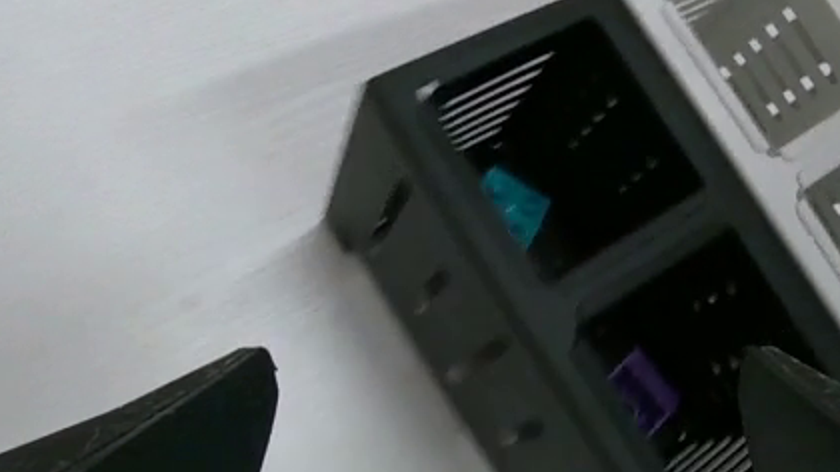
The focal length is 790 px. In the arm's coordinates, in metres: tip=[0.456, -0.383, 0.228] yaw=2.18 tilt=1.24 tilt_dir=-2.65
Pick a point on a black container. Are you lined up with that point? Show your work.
Black container: pixel (467, 329)
Spot straight below the gripper: (355, 469)
Error right in the image ≈ 0.026 m
Error up in the image ≈ 0.042 m
Image right, in the arm's axes = (cos(yaw), sin(yaw)) = (cos(2.18), sin(2.18)) = (-0.572, 0.820)
Image up, in the arm's axes = (-sin(yaw), cos(yaw)) = (-0.820, -0.572)
Move = error right * image right + error up * image up = 0.026 * (-0.572, 0.820) + 0.042 * (-0.820, -0.572) = (-0.049, -0.003) m
Goal = tip + move = (0.456, -0.383) + (-0.049, -0.003) = (0.407, -0.386) m
Distance to move = sqrt((-0.049)^2 + (-0.003)^2) = 0.049 m
Lined up (within 0.02 m)? 0.049 >= 0.02, so no
